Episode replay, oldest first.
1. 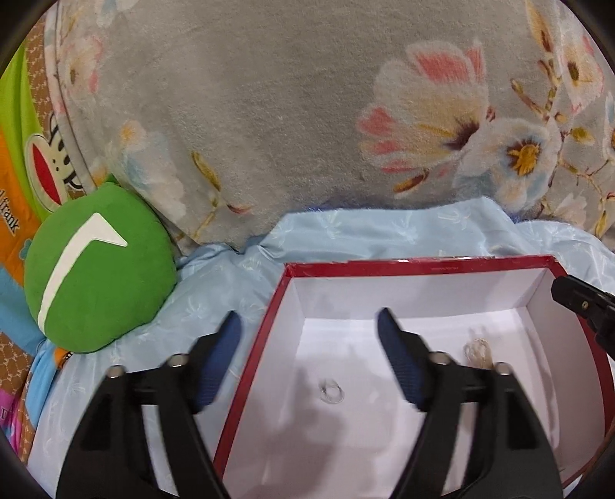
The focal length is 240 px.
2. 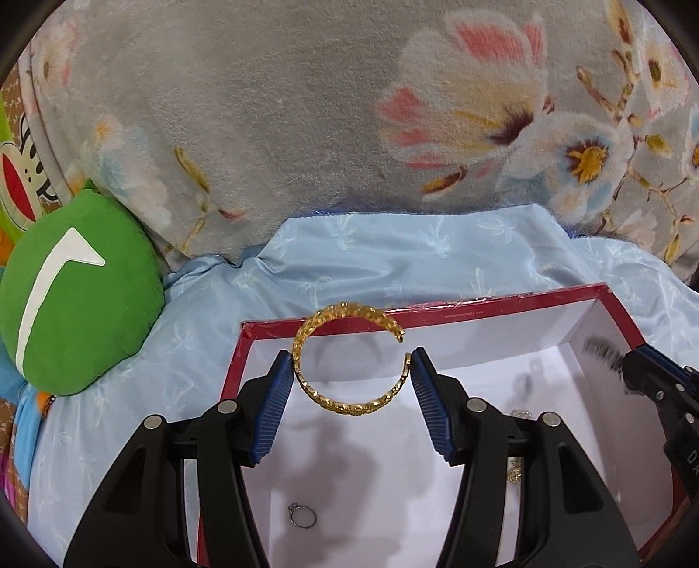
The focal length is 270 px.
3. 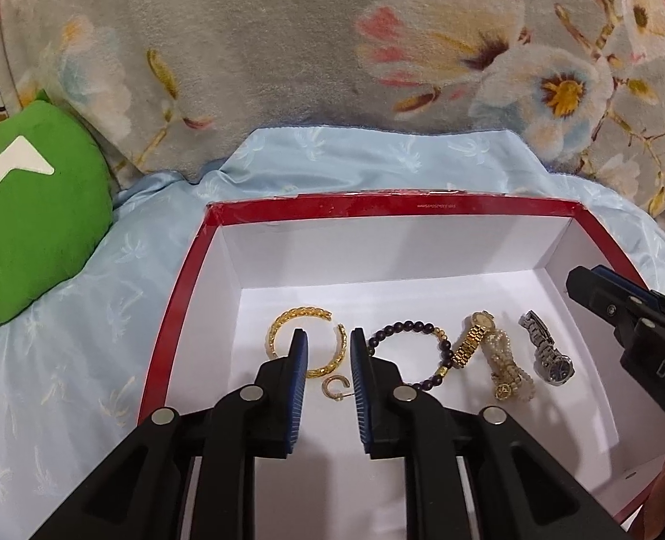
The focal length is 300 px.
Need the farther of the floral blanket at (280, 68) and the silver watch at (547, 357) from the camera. The floral blanket.
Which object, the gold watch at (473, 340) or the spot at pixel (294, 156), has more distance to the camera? The spot at pixel (294, 156).
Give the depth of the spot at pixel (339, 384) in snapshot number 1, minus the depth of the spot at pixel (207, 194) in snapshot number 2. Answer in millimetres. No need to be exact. -78 mm.
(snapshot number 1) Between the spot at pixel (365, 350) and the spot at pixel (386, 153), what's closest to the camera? The spot at pixel (365, 350).
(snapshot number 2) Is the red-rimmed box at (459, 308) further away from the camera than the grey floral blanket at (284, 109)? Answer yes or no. No.
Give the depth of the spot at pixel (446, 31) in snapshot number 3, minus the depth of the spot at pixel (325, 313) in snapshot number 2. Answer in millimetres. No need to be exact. 71 mm.
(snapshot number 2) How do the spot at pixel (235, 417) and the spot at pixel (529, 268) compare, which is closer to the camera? The spot at pixel (235, 417).
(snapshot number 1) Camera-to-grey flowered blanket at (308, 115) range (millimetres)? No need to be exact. Approximately 249 mm.
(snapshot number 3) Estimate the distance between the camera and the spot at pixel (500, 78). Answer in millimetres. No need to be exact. Approximately 241 mm.
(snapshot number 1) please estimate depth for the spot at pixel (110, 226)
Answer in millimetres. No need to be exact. Approximately 300 mm.
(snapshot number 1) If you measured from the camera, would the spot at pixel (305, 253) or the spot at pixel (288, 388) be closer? The spot at pixel (288, 388).
